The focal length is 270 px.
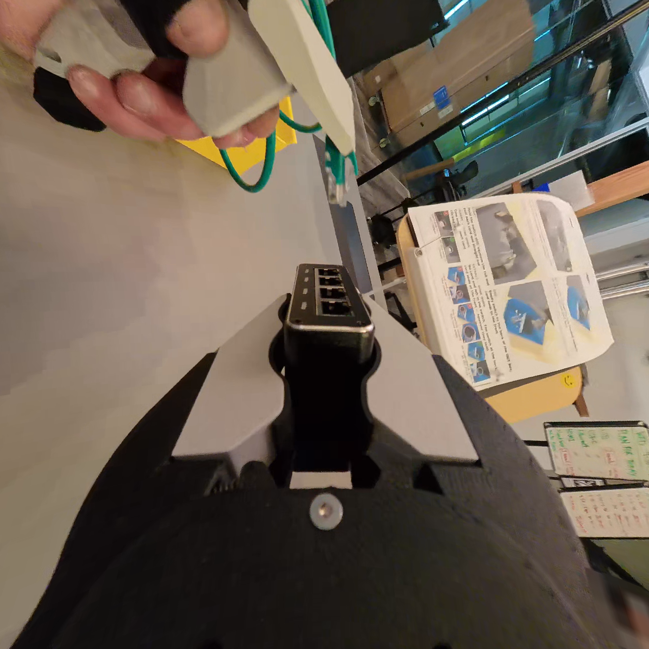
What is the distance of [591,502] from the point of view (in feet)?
3.951

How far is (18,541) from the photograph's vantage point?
16.4 centimetres

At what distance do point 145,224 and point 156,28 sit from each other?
20.9cm

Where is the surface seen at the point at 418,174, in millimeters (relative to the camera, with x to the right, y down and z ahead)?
(1364, -2169, 3931)

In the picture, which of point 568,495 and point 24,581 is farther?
point 568,495

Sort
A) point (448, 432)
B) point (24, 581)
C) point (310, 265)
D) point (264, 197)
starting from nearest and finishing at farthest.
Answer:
point (448, 432)
point (310, 265)
point (24, 581)
point (264, 197)

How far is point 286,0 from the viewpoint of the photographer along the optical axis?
8.8 cm

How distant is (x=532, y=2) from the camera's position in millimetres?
3944

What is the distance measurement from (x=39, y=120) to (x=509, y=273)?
0.558m

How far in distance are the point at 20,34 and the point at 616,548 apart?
25.593 feet

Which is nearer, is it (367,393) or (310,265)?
(367,393)

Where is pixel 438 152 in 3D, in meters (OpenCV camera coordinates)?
(2.001, -3.000, 4.762)

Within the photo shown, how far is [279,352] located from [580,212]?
296.3 cm

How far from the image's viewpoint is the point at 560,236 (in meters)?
0.459

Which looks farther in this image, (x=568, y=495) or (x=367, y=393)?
(x=568, y=495)

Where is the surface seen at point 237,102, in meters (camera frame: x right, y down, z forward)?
(-0.036, -0.091, 0.112)

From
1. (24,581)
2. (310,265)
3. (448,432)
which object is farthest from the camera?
(24,581)

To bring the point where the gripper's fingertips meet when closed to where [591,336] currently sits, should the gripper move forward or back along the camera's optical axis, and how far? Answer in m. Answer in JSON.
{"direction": "forward", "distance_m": 0.294}

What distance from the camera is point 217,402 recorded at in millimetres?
75

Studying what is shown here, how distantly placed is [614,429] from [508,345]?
3.916 ft

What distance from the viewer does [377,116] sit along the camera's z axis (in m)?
3.711

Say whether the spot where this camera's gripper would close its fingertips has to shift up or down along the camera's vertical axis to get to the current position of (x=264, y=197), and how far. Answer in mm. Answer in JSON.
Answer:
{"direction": "up", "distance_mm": 182}

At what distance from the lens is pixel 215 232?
0.334m

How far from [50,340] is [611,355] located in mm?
4953

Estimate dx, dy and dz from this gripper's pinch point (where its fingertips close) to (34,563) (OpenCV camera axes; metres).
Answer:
(-0.178, 0.162, 0.015)

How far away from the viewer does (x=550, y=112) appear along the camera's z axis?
395.3 centimetres

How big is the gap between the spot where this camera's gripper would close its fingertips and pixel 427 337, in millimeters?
276
